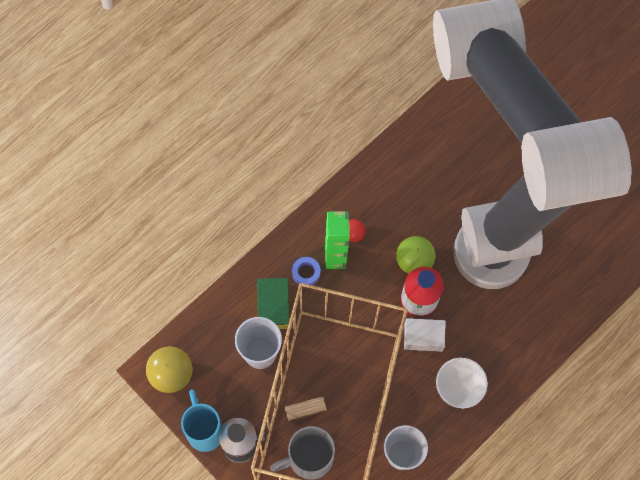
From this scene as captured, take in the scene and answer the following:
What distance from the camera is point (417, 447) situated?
2.173 meters

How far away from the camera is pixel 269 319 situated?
2.231m

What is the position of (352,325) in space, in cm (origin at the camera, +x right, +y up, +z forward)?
(6.0, -15.7, 226.5)

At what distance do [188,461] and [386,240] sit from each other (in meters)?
0.978

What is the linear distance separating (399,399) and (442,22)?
723 mm

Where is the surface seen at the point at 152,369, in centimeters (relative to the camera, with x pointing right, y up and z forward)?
(-29.6, -22.8, 217.1)

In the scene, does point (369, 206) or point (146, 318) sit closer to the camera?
point (369, 206)

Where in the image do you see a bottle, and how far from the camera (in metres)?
(238, 440), 2.063 metres

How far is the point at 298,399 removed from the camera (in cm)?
222.7

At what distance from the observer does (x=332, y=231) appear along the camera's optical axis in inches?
83.32

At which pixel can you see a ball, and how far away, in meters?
[356, 230], 2.284 meters

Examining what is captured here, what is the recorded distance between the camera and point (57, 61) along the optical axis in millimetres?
3332

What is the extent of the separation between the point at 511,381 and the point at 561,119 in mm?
706

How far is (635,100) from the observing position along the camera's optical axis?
242.0 centimetres

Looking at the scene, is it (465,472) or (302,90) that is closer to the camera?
(465,472)

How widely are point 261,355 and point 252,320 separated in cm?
10.9

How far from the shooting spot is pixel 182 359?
85.79 inches

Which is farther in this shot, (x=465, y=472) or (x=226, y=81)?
(x=226, y=81)

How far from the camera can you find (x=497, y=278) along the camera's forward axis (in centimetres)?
226.6
